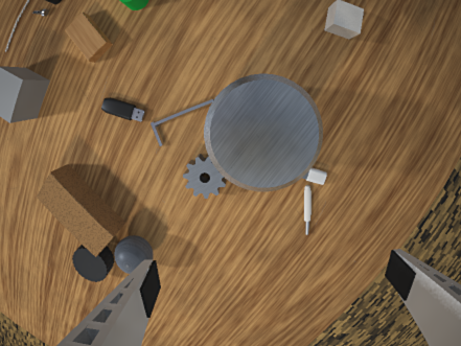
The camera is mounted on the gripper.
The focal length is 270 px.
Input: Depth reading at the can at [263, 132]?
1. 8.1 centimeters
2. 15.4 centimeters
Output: 2
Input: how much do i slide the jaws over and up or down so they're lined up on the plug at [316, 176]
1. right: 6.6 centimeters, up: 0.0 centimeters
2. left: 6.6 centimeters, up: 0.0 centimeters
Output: 1
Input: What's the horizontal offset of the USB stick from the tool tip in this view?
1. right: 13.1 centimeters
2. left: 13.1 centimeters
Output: 2
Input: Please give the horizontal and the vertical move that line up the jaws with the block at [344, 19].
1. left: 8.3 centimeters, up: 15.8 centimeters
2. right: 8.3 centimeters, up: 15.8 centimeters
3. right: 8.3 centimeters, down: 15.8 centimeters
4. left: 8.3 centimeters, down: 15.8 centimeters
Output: 2
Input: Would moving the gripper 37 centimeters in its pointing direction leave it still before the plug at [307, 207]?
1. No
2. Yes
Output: 1
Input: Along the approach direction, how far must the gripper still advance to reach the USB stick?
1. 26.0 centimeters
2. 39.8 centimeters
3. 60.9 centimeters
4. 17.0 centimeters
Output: 4
